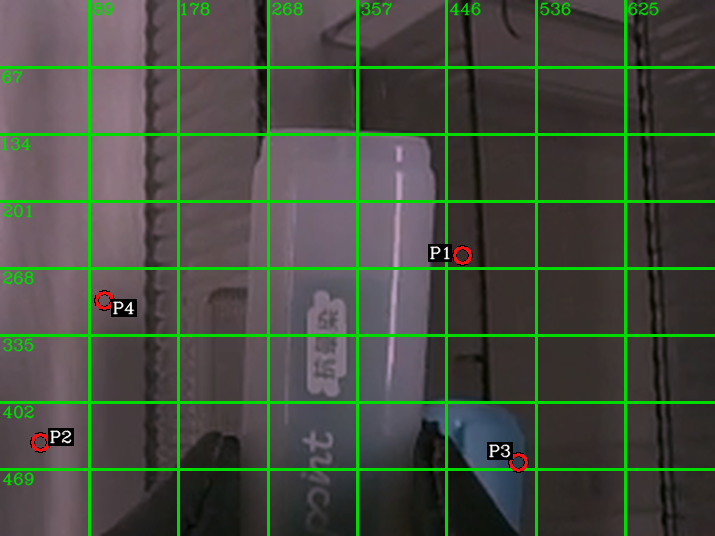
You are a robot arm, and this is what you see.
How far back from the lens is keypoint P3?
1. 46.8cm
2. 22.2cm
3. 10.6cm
2

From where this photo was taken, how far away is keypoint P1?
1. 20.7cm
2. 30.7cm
2

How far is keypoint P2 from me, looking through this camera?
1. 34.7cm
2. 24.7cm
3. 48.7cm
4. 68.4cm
2

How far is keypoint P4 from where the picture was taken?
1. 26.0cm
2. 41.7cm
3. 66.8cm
1

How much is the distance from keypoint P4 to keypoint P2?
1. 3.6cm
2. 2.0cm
1

